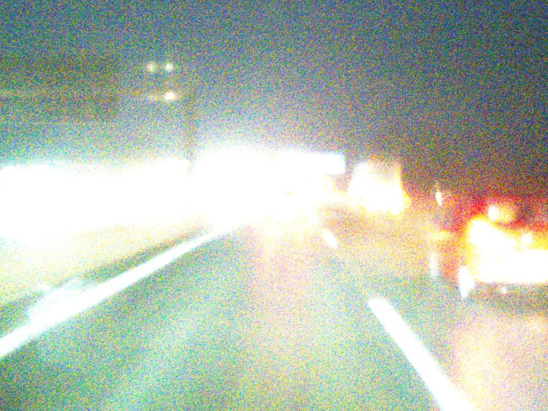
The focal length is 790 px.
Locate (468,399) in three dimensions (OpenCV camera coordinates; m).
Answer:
(1.43, 1.36, 5.79)

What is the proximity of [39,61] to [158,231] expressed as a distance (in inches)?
842

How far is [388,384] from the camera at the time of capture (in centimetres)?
637

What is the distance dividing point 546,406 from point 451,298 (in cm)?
555

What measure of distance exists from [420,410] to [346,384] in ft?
2.99

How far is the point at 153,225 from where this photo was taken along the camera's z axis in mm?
22302

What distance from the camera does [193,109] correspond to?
39439mm

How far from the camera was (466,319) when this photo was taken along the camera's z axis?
9410 mm

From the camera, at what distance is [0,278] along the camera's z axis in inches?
416

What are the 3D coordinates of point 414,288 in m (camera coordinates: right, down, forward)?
(2.19, 1.24, 12.26)

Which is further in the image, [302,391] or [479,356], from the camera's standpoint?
[479,356]

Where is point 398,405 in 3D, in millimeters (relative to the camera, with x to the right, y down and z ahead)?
(914, 1397, 5779)

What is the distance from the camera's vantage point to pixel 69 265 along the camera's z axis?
1348 centimetres

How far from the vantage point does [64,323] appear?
30.4 feet

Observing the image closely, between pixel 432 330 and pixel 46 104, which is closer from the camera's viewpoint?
pixel 432 330

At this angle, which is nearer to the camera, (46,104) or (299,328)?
(299,328)

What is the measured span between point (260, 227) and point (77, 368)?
27483 mm

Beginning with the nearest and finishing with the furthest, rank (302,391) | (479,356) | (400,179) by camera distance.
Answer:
(302,391)
(479,356)
(400,179)

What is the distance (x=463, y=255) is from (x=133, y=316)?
4658mm

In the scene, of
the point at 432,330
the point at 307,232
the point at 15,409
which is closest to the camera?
the point at 15,409

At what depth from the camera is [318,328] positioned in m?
8.90

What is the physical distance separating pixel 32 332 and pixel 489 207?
18.9ft

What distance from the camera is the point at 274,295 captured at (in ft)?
37.3
